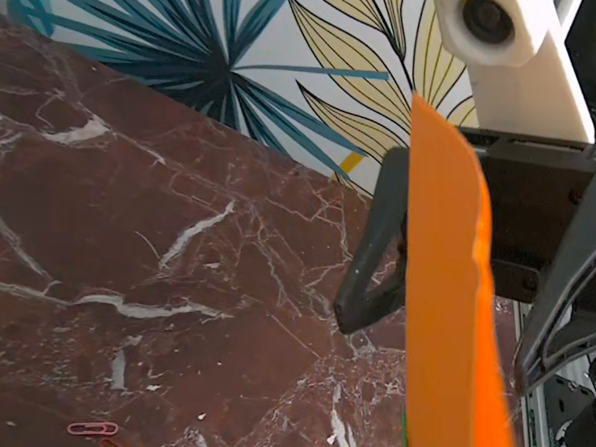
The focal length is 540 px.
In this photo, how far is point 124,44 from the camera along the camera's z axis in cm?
77.5

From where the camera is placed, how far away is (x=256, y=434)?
44.0 centimetres

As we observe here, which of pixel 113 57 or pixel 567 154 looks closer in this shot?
pixel 567 154

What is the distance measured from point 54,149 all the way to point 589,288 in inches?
21.11

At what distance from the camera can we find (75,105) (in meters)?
0.671

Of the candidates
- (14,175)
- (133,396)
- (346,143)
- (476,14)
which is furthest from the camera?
(346,143)

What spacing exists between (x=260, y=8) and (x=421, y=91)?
20.5 cm

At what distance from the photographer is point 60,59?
0.724m

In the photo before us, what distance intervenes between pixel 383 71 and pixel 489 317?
62.9 cm

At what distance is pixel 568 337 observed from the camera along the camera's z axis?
0.188m

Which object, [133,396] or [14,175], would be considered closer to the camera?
[133,396]

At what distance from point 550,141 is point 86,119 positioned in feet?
1.786

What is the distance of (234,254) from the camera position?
580 mm

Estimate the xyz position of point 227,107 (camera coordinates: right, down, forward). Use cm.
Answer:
(-7.6, -13.7, 77.4)

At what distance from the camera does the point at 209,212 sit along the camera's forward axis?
2.005 feet

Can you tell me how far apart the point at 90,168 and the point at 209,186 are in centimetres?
10.5

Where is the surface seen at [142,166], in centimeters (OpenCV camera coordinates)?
(-14.4, -5.1, 63.2)

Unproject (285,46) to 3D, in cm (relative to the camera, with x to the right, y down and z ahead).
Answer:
(-0.5, -19.7, 70.9)

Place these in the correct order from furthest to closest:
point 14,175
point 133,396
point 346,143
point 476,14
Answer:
point 346,143
point 14,175
point 133,396
point 476,14

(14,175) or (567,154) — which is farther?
(14,175)

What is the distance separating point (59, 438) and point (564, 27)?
0.384m

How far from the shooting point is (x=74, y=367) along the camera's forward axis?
0.446m

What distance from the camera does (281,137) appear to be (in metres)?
0.773
